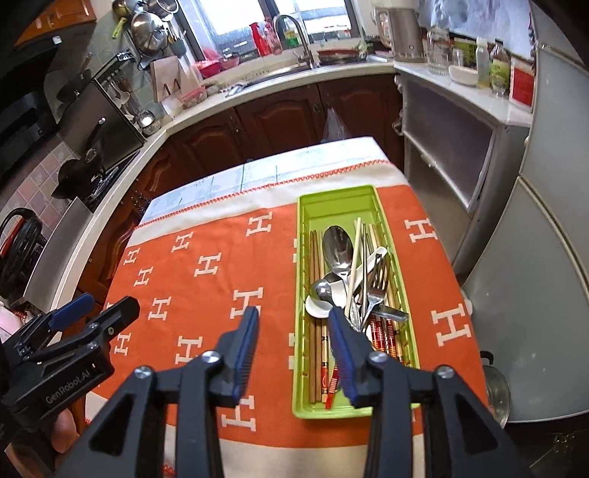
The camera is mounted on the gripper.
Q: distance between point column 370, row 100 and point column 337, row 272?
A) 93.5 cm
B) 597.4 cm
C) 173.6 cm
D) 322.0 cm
A
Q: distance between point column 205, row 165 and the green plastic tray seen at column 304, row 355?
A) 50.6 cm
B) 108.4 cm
B
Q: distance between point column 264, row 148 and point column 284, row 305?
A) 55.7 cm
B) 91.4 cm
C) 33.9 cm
B
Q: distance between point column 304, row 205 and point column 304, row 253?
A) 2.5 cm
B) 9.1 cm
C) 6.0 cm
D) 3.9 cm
B
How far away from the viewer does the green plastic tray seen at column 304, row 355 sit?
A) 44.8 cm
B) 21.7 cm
B
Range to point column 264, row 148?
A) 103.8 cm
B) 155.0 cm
A
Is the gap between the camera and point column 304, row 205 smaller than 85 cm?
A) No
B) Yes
B
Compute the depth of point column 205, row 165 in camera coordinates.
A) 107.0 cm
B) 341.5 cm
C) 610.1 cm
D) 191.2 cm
A
